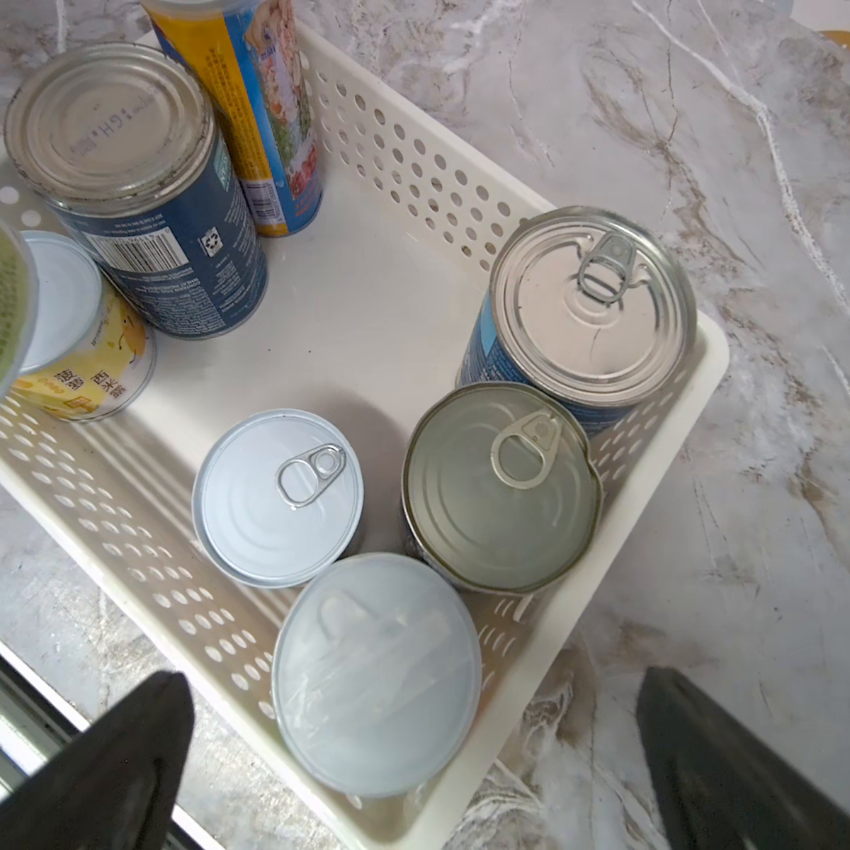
Sideways, where's the tomato tin located at (501, 484) compared to the fingertips? Answer in a sentence.
Answer:
The off-center distance of the tomato tin located at (501, 484) from the gripper centerline is 29 millimeters to the right.
pointing line of jaws within 30 millimeters of the pale-lidded can located at (375, 672)
Answer:
No.
For the upturned blue tin located at (108, 124), what's the left/right correction for the gripper? Answer in a sentence.
Answer:
The side-to-side move that centers the gripper on the upturned blue tin located at (108, 124) is 135 millimeters to the left.
